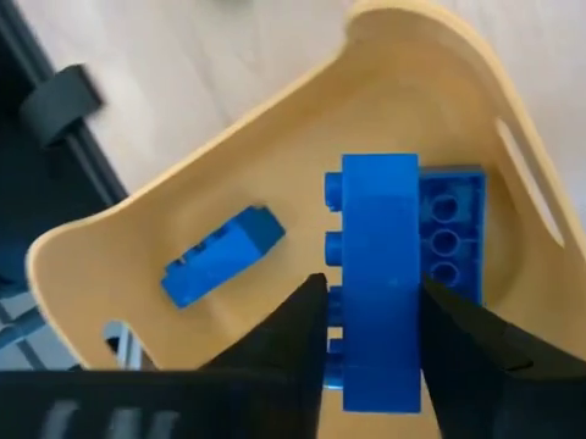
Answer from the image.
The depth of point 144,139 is 23.6 centimeters.
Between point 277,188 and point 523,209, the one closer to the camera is point 523,209.
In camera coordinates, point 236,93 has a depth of 20.6 centimeters.
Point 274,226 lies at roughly 21.1 centimeters from the camera.
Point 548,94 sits 15.4 centimeters from the camera.
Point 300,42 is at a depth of 18.6 centimeters.
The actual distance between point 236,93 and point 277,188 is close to 5.3 centimeters.
